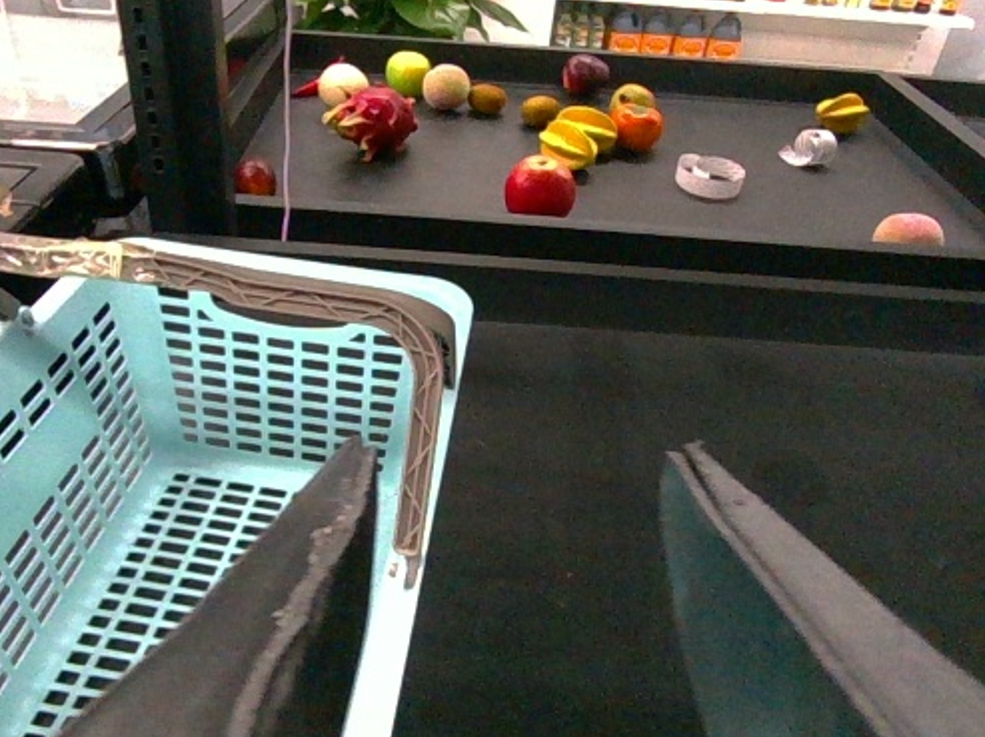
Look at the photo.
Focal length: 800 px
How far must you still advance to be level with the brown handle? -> 214 mm
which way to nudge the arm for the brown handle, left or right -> left
